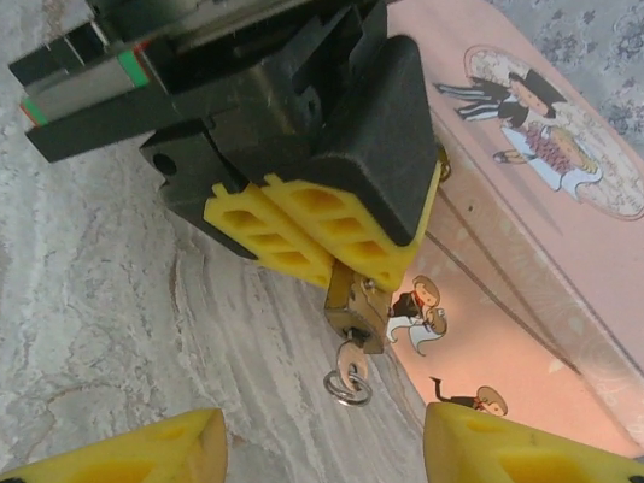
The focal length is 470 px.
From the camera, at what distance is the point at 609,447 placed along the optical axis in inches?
5.89

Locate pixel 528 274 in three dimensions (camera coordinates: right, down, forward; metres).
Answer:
(0.068, 0.011, 0.155)

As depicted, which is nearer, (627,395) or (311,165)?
(311,165)

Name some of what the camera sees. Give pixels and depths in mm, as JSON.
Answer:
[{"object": "pink tin", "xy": [561, 264], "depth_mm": 153}, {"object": "padlock", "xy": [358, 305], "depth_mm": 134}, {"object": "key", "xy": [350, 365], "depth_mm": 138}, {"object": "tabletop", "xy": [80, 264], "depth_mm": 166}]

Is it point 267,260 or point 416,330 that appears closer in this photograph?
point 267,260

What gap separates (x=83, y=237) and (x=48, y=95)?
87 mm

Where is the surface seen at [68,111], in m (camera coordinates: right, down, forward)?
(-0.053, -0.027, 0.098)

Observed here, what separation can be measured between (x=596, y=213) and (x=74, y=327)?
20.2 centimetres

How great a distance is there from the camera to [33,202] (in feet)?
0.560

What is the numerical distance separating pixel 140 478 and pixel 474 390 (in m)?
0.144

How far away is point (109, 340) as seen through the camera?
15.5cm

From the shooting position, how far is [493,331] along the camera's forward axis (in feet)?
0.561

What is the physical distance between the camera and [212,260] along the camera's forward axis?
0.637 ft

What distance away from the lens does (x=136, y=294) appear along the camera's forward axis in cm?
16.9

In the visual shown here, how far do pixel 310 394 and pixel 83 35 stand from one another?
0.456 ft

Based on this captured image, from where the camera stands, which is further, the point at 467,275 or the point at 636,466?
the point at 467,275

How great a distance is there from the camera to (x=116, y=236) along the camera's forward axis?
0.587 feet

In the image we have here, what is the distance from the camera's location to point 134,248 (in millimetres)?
180
